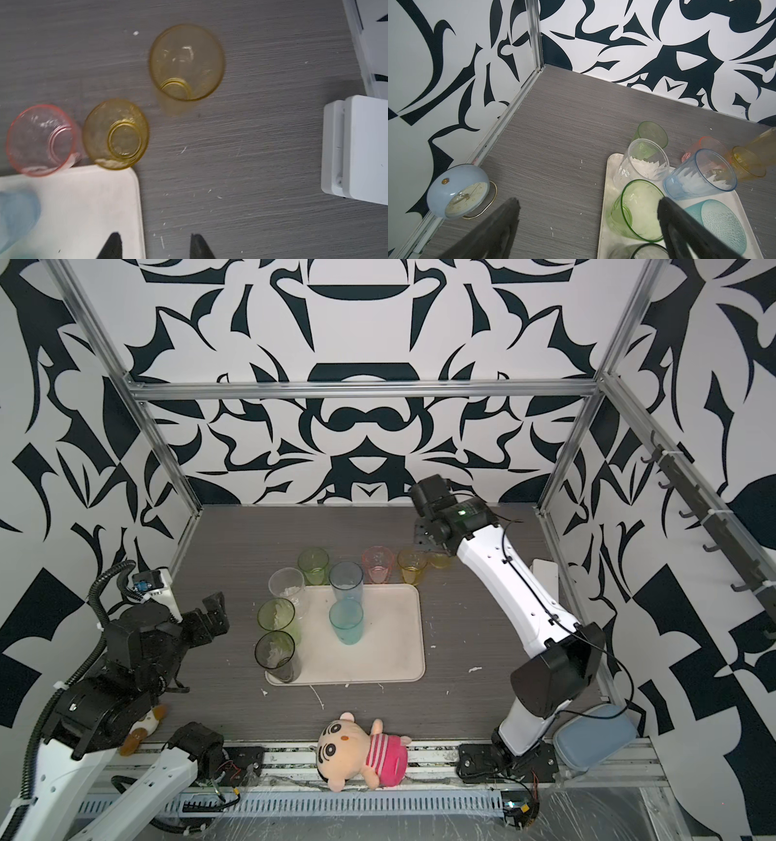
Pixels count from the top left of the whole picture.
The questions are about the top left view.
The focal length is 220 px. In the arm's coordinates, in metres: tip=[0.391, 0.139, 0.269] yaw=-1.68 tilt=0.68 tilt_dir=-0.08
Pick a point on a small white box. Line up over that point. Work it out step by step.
Small white box: pixel (360, 149)
Where the gripper would land: (167, 191)
Gap right in the image ≈ 0.278 m
Gap up in the image ≈ 0.059 m
Image right, in the arm's axes = (cos(yaw), sin(yaw)) = (cos(-1.68), sin(-1.68)) = (-0.109, -0.994)
Image up, in the arm's axes = (-sin(yaw), cos(yaw)) = (0.994, -0.109)
Move = gap right × image right + gap up × image up = 0.278 × (-0.109, -0.994) + 0.059 × (0.994, -0.109) = (0.028, -0.283) m
Target = tip + move = (0.391, 0.139) + (0.028, -0.283) = (0.419, -0.144) m
Length of the move = √(0.028² + (-0.283)²) = 0.284 m
Lined up already (within 0.02 m)? 0.284 ≥ 0.02, so no
